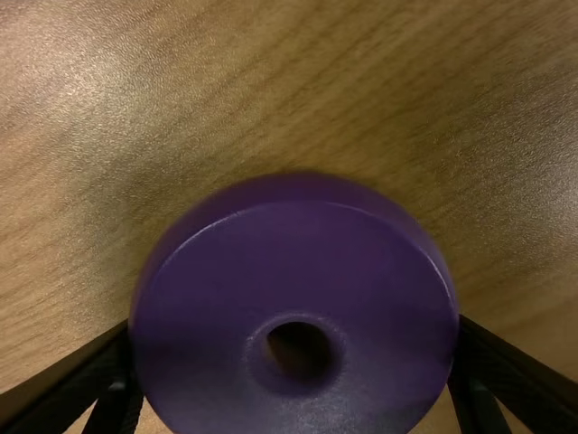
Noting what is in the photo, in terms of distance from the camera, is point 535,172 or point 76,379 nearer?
point 76,379

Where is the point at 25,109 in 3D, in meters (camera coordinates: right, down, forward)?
(-0.059, -0.023, 0.077)

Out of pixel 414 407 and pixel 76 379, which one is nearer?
pixel 76 379

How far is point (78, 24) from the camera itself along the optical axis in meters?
0.073

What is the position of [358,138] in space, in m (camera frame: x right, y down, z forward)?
(0.016, -0.018, 0.084)

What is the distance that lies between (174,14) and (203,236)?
0.047m

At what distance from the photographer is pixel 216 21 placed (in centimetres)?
7.4

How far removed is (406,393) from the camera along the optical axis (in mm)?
81

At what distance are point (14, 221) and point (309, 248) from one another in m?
0.072

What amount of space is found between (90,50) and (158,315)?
0.191 feet

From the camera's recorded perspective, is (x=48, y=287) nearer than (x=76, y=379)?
No

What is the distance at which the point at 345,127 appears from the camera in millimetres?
83

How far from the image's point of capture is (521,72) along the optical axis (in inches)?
3.20

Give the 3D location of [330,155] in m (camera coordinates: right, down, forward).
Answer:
(0.009, -0.014, 0.084)

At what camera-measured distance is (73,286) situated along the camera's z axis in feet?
0.298

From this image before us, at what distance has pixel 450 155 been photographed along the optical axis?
0.283ft

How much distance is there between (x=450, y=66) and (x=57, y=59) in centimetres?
8.6

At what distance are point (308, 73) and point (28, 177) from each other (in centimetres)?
6.9

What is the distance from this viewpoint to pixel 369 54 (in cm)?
7.8

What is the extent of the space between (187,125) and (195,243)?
28mm

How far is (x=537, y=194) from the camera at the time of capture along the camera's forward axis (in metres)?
0.091
